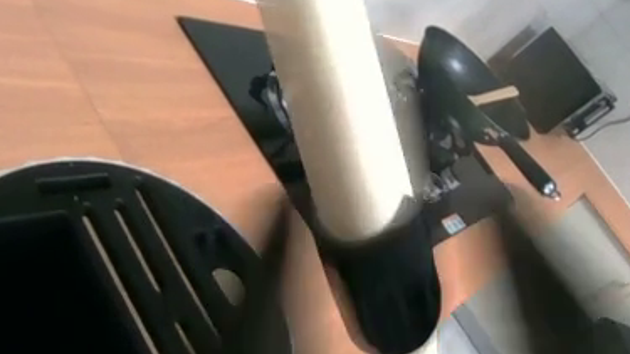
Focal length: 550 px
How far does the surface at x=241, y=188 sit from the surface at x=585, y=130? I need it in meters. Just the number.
1.681
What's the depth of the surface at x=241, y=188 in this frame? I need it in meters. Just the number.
0.629
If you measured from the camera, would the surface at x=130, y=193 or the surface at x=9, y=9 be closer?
surface at x=130, y=193
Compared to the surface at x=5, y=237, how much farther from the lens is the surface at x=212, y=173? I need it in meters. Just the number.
0.419
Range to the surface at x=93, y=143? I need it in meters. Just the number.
0.520
